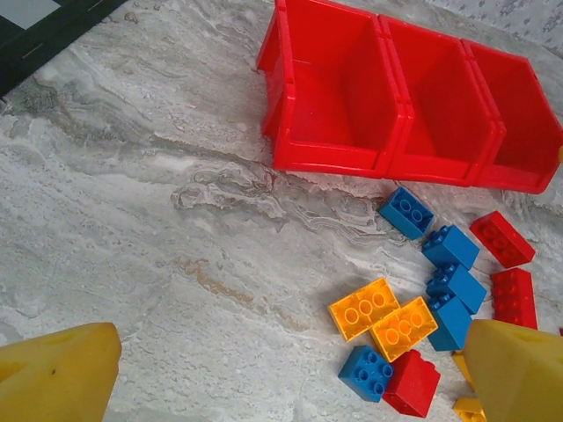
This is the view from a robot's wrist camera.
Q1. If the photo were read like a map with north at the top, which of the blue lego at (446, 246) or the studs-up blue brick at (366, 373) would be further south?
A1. the studs-up blue brick

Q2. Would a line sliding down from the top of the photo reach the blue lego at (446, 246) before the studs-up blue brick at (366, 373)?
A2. yes

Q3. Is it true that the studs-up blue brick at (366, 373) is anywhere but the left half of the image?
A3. yes

